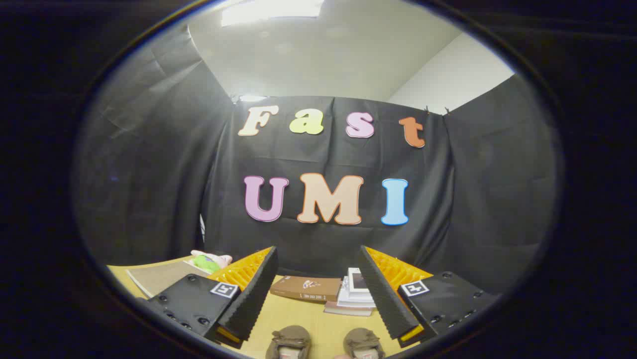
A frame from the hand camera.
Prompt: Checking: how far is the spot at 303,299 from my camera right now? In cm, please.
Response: roughly 47.9 centimetres

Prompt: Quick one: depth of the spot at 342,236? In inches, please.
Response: roughly 34.4 inches

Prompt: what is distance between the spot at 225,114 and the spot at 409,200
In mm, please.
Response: roughly 1521 millimetres

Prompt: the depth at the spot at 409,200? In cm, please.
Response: roughly 88.3 centimetres

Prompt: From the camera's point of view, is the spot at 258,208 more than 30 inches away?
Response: yes

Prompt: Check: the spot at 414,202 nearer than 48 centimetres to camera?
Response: no

